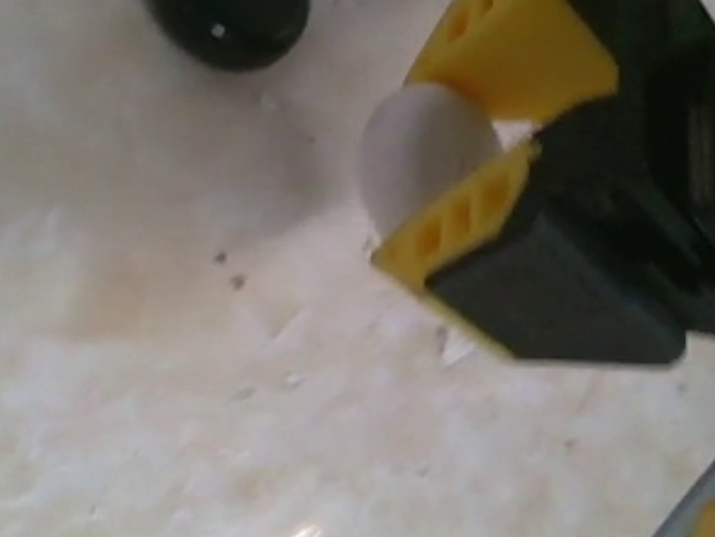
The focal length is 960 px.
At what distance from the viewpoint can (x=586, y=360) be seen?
0.212 m

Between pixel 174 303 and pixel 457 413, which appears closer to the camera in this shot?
pixel 174 303

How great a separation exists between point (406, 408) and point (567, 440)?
7.3 cm

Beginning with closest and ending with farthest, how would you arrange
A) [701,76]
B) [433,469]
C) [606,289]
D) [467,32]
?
[701,76], [606,289], [467,32], [433,469]

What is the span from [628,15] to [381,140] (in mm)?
72

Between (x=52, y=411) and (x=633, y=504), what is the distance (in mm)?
218

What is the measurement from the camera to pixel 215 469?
0.253 meters

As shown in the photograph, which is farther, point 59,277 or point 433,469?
point 433,469

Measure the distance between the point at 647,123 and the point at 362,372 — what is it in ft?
0.471

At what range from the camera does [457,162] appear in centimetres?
23.3

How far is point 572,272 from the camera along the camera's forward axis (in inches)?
7.27

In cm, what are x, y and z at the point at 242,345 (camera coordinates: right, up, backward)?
(-3.1, -2.1, -26.5)

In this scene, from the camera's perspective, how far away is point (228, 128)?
273mm

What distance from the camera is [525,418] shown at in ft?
1.074

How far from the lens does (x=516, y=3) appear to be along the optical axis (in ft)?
0.704

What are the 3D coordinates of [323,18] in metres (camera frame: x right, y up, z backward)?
(-0.011, 0.080, -0.302)

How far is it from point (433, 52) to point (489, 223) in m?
0.071

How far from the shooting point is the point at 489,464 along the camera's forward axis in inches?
12.33

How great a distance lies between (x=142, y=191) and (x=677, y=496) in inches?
9.31

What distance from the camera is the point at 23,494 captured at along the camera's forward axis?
0.222 m

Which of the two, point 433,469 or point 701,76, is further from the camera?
point 433,469

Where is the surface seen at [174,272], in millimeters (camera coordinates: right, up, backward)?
(-49, -1, -255)

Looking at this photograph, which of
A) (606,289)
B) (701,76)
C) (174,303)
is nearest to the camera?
(701,76)
